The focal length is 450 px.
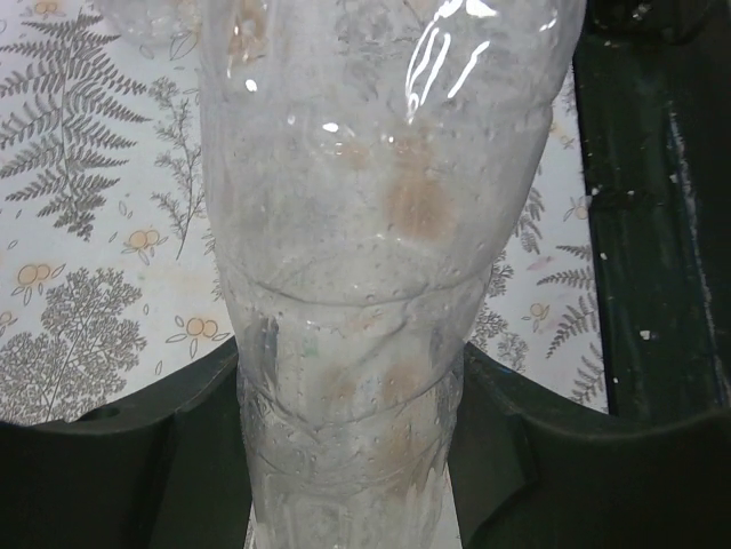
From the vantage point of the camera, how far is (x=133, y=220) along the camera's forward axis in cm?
25.4

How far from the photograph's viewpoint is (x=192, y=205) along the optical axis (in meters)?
0.260

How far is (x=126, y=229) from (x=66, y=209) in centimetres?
3.6

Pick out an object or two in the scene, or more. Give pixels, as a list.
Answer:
- plain clear bottle [343, 263]

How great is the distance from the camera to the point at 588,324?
0.261 m

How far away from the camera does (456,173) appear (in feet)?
0.250

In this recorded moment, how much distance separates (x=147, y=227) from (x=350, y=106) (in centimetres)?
21.7

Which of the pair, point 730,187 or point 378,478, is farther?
point 730,187

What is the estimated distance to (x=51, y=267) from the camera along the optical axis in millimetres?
243

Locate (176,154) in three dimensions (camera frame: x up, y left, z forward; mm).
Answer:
(74, 108, 268)

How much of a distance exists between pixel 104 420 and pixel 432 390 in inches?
2.35

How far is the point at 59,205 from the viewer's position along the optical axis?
0.253 meters

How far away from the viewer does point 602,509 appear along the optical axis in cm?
5.2

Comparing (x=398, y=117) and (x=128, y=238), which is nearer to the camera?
(x=398, y=117)

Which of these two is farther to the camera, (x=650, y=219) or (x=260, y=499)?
(x=650, y=219)

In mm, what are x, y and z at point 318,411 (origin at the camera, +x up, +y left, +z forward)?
(-26, 7, 87)

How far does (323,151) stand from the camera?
72 mm

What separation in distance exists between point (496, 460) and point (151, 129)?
271 mm
